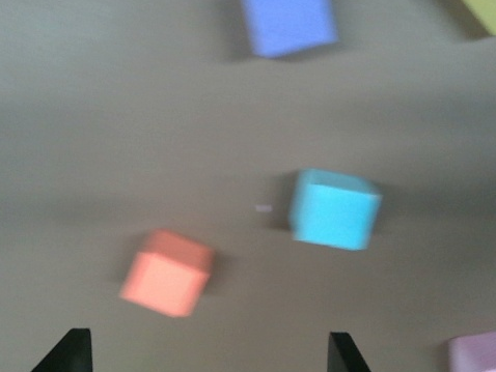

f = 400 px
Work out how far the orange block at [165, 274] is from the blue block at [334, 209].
About 18.0 cm, straight-line.
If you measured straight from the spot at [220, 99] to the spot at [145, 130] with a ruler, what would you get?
About 8.4 cm apart.
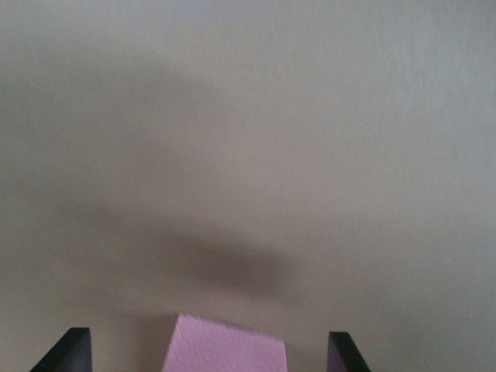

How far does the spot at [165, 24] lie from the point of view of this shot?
Around 18.1 cm.
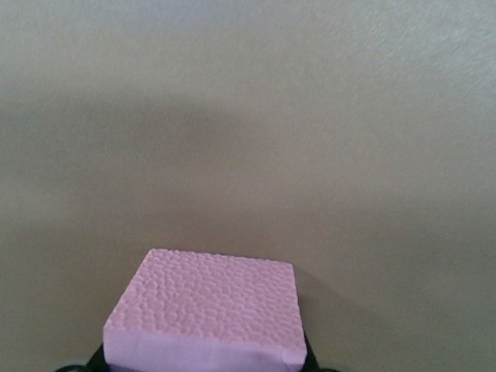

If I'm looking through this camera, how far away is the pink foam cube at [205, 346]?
Roughly 11.0 cm.
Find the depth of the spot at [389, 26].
Estimated at 14.4 cm.
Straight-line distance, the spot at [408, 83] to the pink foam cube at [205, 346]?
I'd say 11.5 cm.
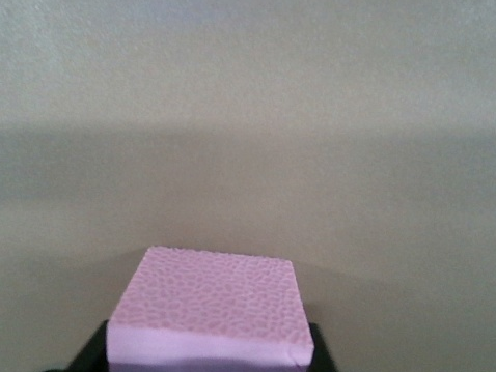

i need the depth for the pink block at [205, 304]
Its depth is about 12.9 cm.
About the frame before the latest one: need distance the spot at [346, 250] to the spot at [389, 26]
8.6 cm or so.
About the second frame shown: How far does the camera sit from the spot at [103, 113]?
About 19.1 cm from the camera.
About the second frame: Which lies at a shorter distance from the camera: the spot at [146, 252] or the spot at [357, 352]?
The spot at [357, 352].
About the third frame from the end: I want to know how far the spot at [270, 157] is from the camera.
I'd estimate 19.4 cm.
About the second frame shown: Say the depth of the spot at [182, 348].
It's roughly 19.0 cm from the lens.
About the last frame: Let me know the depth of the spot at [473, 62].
It's roughly 15.1 cm from the lens.
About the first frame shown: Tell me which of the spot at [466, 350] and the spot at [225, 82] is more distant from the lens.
My answer is the spot at [466, 350].
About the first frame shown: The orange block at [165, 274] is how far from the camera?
Somewhere near 40.4 cm.
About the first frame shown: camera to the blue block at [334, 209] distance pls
It's about 37.4 cm away.
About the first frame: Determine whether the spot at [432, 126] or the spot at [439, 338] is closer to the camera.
I'd say the spot at [432, 126].
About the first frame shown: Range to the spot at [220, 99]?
I'd estimate 40.4 cm.
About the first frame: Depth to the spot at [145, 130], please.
About 41.3 cm.
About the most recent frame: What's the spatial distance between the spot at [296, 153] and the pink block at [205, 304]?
Somewhere around 6.7 cm.
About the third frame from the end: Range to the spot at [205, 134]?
Its depth is about 19.3 cm.
